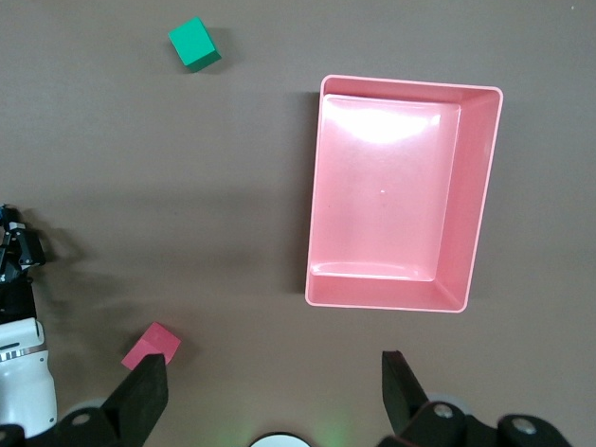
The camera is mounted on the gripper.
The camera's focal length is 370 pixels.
### Point [571, 122] and point [380, 426]: how much farther off is the second one?
About 12.5 cm.

### How far away from the viewer does point [386, 75] sit?
About 56.4 cm.

### Point [274, 298] is how far from the camera?
About 64.4 cm.

